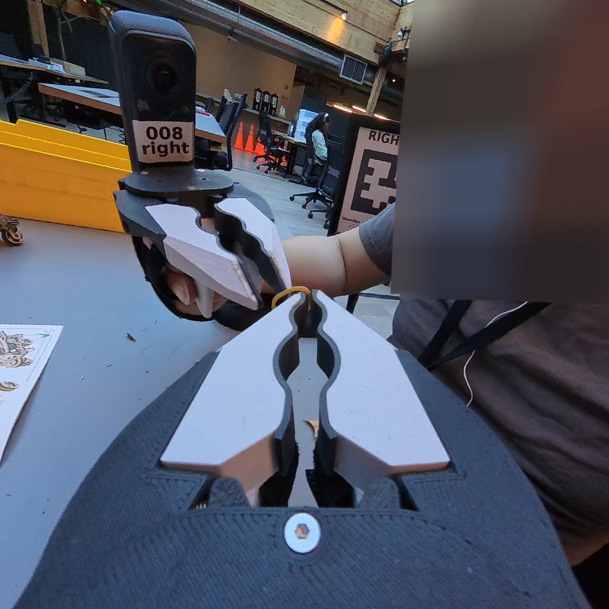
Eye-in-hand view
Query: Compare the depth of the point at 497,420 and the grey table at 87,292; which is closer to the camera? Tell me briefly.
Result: Going with the point at 497,420.
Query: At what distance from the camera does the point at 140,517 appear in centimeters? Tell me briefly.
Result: Depth: 5.5 centimeters.
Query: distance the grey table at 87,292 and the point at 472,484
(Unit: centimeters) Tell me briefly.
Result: Around 42.1 centimeters, point to point.
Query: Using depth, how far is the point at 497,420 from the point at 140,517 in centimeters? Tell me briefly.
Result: Looks like 33.5 centimeters.
